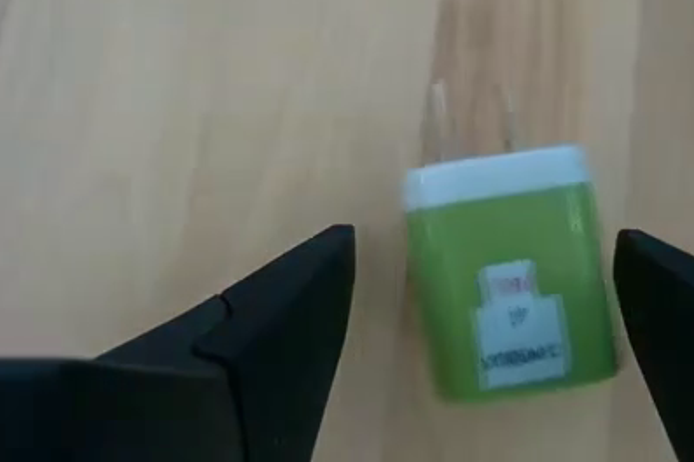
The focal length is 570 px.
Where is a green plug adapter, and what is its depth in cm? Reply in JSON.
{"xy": [504, 223], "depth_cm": 9.3}
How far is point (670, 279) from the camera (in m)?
0.085
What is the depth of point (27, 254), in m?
0.115
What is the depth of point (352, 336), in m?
0.118
